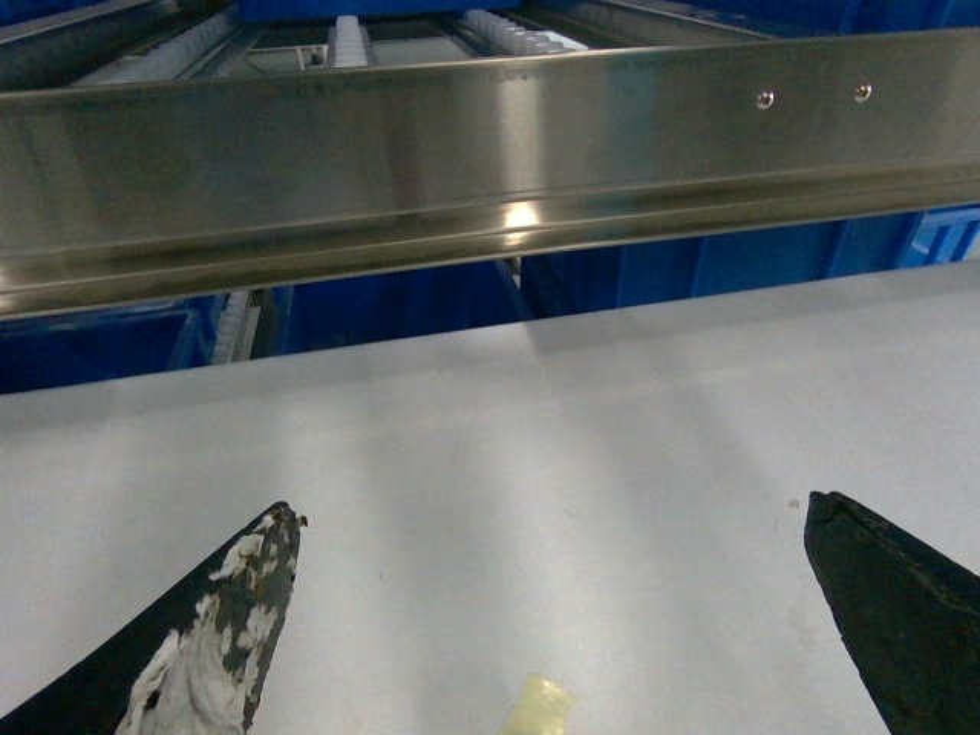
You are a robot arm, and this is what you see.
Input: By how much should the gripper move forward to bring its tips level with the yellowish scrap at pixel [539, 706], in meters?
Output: about 0.075 meters
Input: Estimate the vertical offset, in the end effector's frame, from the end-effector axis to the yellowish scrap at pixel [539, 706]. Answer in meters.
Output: 0.173 meters down
